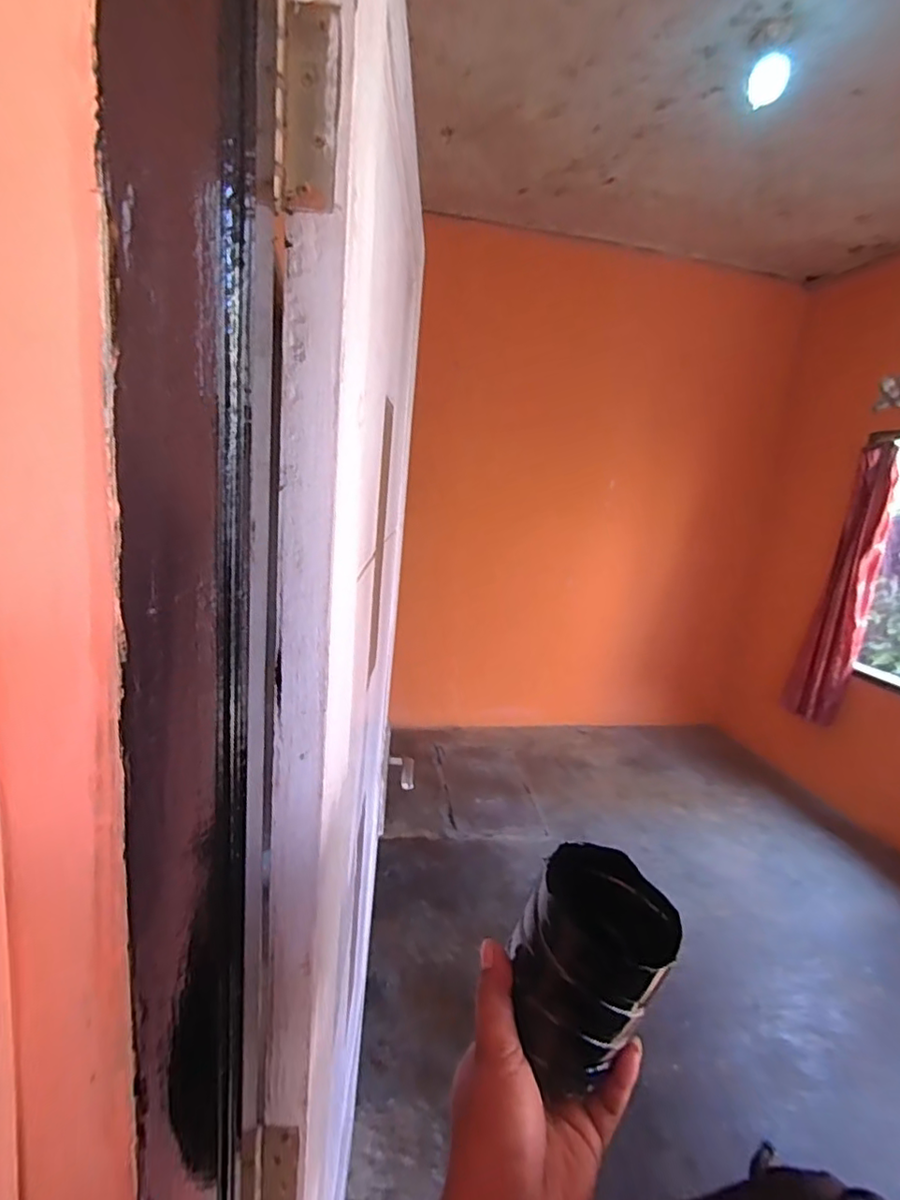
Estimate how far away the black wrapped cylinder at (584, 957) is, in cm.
34.1
